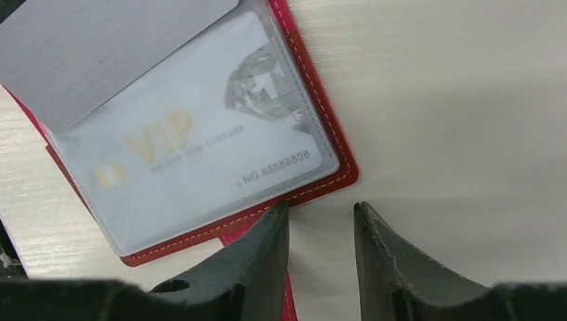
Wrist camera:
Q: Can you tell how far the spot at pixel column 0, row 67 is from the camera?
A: 0.140 m.
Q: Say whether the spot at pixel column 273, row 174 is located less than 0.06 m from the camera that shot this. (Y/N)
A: N.
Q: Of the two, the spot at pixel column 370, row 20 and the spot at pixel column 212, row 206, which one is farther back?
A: The spot at pixel column 212, row 206.
